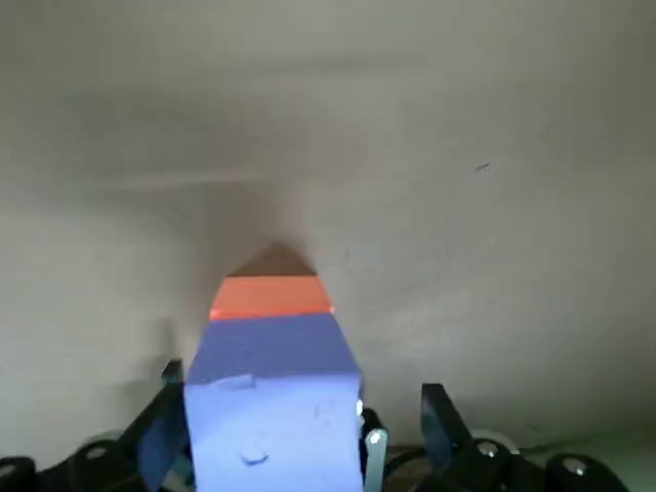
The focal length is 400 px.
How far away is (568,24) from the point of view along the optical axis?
248 mm

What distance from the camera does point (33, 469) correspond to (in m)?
0.096

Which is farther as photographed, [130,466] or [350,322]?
[350,322]

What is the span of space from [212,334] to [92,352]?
135 millimetres

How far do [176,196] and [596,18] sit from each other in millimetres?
283

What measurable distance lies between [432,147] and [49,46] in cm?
22.1

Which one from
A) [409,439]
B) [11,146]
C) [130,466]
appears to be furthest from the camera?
[409,439]

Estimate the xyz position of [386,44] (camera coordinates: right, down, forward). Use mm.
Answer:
(34, -121, 234)

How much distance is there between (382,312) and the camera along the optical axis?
26.5 centimetres

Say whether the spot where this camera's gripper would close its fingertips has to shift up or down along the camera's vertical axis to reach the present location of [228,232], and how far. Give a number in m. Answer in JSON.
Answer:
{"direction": "up", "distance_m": 0.064}

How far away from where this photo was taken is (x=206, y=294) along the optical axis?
0.246m

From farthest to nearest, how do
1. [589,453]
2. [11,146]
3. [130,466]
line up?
[589,453], [11,146], [130,466]

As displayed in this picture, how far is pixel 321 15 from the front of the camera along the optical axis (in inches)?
8.89

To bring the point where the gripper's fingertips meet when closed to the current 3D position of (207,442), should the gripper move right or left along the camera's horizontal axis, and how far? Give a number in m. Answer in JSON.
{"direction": "left", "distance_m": 0.029}

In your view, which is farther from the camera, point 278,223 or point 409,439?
point 409,439

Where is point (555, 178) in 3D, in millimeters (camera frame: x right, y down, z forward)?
(152, -47, 266)

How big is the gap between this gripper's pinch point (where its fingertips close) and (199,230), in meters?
0.126

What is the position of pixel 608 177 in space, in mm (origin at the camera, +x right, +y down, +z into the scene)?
(193, -48, 272)

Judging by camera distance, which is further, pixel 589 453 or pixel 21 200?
pixel 589 453

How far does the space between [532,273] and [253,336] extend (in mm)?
212

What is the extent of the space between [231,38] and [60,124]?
105 millimetres

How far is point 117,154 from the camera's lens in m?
0.223

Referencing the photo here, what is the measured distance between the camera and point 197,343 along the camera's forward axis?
0.821ft

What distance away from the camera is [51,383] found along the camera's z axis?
0.792 feet

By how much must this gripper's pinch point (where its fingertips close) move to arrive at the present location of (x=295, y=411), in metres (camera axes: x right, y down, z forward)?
(-0.002, -0.004, -0.033)

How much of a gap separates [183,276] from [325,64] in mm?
152

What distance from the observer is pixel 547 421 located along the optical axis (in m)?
0.300
